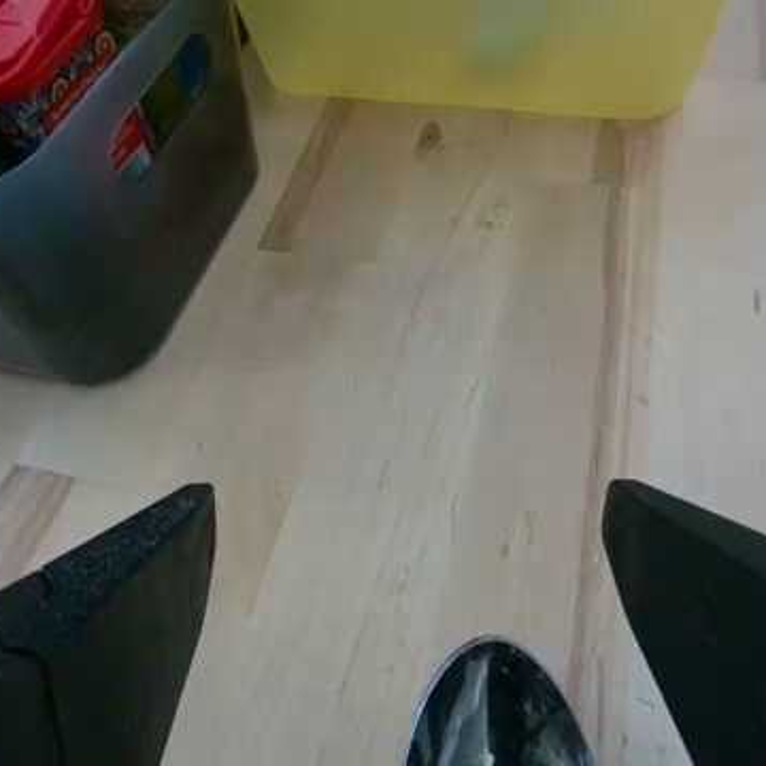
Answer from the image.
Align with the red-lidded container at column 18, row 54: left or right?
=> left
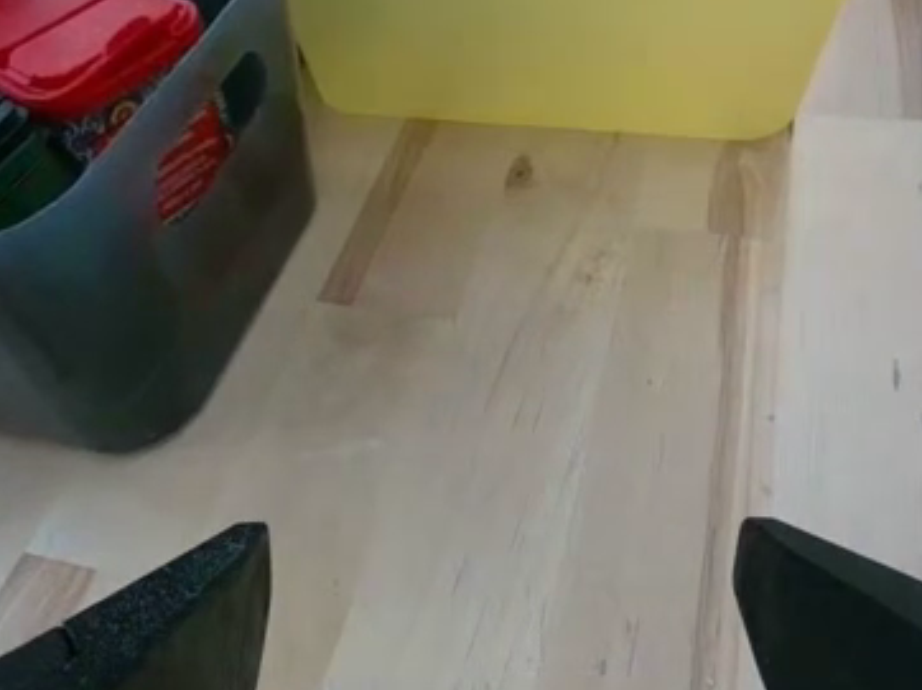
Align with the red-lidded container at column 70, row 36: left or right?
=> left
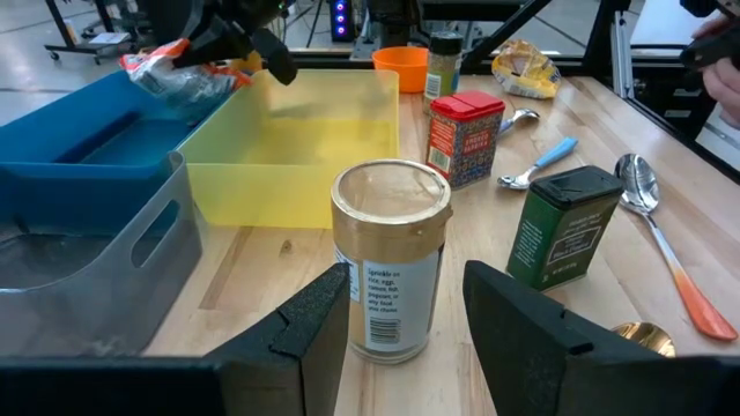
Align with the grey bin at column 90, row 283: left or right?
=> left
